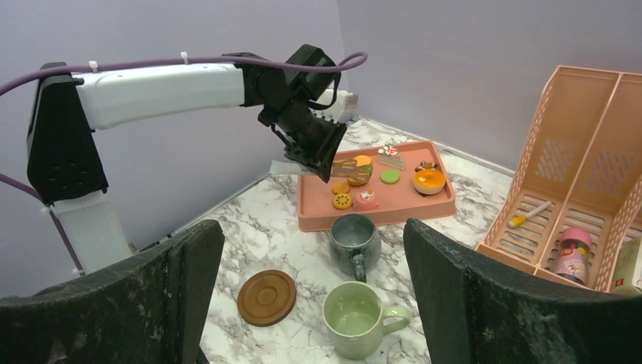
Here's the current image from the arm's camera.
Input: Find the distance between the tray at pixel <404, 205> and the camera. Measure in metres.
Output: ~0.703 m
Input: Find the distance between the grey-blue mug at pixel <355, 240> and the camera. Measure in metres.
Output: ~0.584 m
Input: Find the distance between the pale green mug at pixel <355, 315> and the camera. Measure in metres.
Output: ~0.524 m
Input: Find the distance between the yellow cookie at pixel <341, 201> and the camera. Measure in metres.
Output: ~0.725 m
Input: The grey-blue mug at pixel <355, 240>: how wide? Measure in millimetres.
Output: ~99 mm
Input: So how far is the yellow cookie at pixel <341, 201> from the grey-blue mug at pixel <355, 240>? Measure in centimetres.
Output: ~15.5 cm
